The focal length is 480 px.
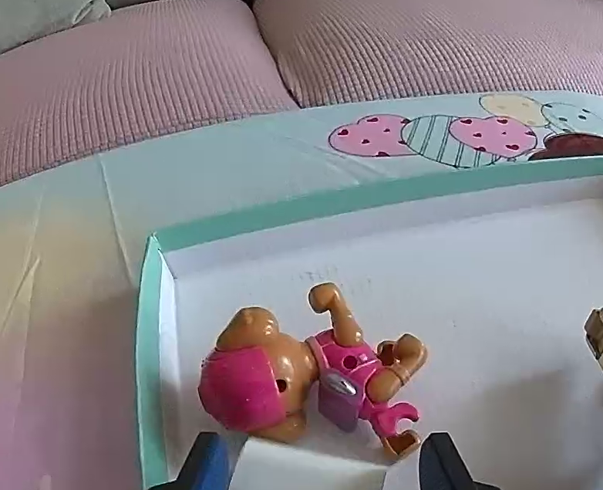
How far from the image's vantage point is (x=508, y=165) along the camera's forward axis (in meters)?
0.224

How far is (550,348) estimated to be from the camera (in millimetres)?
181

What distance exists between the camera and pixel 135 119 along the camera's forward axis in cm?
39.1

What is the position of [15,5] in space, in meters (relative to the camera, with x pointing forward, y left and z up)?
(0.587, 0.451, 0.403)

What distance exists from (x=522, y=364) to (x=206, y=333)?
0.448ft

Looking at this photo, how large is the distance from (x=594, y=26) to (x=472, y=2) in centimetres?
17.9

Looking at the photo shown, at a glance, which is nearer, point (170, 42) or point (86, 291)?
point (86, 291)

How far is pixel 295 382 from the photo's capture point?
0.151 m

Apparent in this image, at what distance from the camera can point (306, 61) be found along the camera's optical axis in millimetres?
482

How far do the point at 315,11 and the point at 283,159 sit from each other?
383 millimetres

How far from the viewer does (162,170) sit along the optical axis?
0.989 feet

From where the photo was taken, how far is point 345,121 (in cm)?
32.8

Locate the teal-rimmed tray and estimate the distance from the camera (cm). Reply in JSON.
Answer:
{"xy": [151, 333], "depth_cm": 17.9}

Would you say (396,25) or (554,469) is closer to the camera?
(554,469)

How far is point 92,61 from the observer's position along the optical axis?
49.9 cm

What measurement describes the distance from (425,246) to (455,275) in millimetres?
22

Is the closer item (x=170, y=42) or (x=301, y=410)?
(x=301, y=410)

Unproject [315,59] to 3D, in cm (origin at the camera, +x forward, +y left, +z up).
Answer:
(47.3, -1.3, 19.6)
